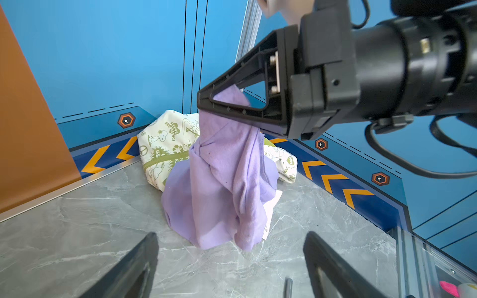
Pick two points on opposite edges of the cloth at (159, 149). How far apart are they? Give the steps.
True size ≈ 18.9 cm
Edge pixels: (144, 170), (187, 114)
Size in the image = sqrt((187 - 144)^2 + (170 - 114)^2) = 71 px
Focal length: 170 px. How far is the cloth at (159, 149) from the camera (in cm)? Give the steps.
Distance from the camera = focal length * true size / size in the image = 170 * 18.9 / 71 = 45.3 cm
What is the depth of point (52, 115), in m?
0.341
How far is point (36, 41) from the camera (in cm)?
27.9
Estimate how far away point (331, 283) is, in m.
0.080
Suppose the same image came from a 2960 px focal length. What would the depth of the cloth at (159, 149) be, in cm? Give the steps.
Distance from the camera = focal length * true size / size in the image = 2960 * 18.9 / 71 = 787.9 cm
